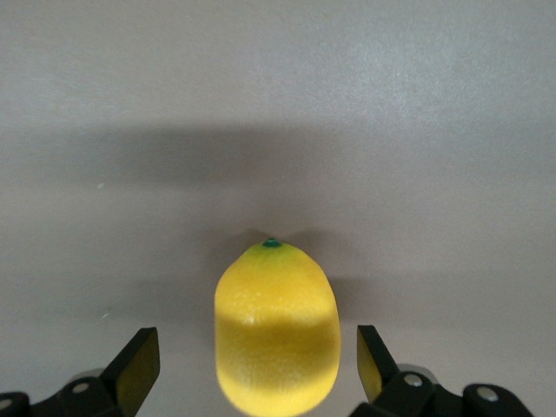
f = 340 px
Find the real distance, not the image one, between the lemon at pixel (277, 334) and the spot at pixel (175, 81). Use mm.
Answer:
133 mm
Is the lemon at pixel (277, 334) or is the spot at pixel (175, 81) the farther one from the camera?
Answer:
the spot at pixel (175, 81)
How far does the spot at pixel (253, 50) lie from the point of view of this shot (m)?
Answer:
0.165 m
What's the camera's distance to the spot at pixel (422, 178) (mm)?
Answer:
177 mm
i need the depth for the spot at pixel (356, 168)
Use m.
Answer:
0.178 m
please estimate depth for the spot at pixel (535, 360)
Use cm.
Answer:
20.3 cm
